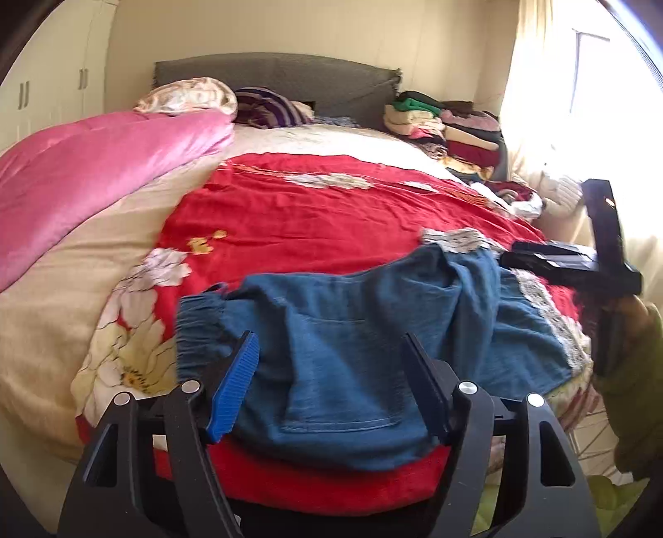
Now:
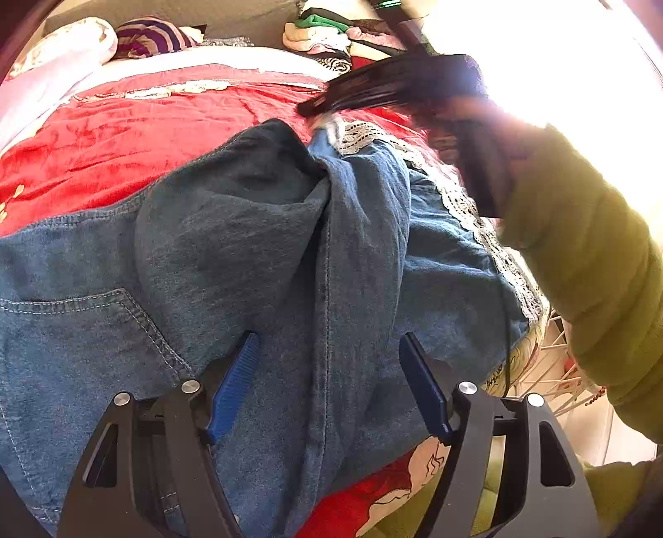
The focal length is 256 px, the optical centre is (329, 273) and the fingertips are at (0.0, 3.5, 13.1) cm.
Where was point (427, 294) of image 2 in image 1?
[506, 344]
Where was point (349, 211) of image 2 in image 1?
[469, 295]
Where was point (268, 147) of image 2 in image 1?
[432, 259]
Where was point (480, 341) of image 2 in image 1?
[535, 376]
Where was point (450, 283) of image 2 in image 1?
[521, 340]
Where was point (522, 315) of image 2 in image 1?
[567, 365]
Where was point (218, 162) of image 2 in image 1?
[408, 264]
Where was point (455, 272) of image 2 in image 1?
[524, 333]
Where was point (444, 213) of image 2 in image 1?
[520, 296]
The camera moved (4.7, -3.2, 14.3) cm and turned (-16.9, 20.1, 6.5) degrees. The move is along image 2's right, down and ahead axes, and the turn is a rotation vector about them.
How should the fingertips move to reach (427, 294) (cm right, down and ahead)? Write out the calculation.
Match in image 1: (506, 344)
Lens distortion: too large to triangulate
Estimated depth ≈ 16.5 cm
Right of the camera ≈ 6.7 cm
Down from the camera ≈ 1.4 cm
From the fingertips = (right, down, depth) - fingertips = (6.7, 1.4, 16.5) - (0.0, 3.5, 13.1) = (6.7, -2.1, 3.4) cm
Between the fingers? no
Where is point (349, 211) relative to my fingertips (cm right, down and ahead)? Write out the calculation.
Match in image 1: (469, 295)
Lens distortion: too large to triangulate
Estimated depth ≈ 13.7 cm
Right of the camera = (x - centre x) · depth / focal length = (349 - 329) · 13.7 / 256 = 1.1 cm
Down from the camera = (y - centre y) · depth / focal length = (211 - 273) · 13.7 / 256 = -3.3 cm
From the fingertips = (right, down, depth) - fingertips = (1.1, -3.3, 13.7) - (0.0, 3.5, 13.1) = (1.1, -6.8, 0.6) cm
Between the fingers? no
